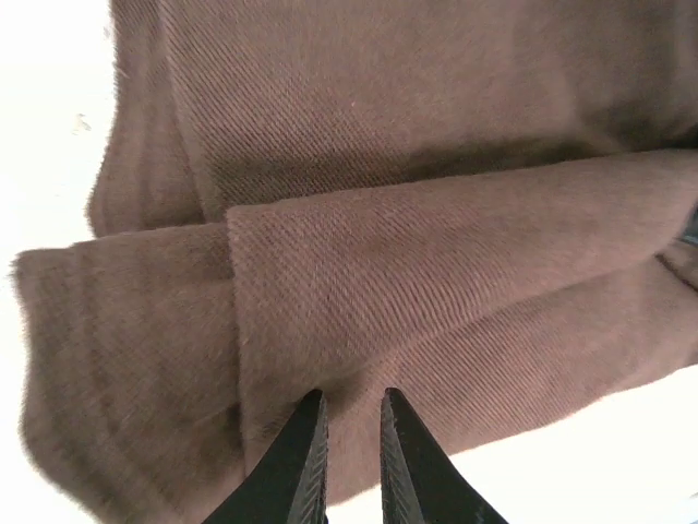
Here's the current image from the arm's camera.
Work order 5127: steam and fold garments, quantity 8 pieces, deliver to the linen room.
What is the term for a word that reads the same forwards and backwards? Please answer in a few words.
A palindrome.
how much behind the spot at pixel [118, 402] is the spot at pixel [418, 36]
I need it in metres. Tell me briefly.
0.041 meters farther.
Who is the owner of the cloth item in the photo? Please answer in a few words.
The photo does not show that.
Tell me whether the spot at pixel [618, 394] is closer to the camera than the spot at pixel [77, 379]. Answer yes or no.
No
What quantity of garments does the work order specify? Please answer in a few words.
8 pieces
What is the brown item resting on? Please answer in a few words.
A white surface.
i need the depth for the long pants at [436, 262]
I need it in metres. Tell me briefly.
Estimated at 0.102 meters.
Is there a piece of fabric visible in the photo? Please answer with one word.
Yes
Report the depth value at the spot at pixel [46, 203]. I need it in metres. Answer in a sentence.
I'd estimate 0.137 meters.
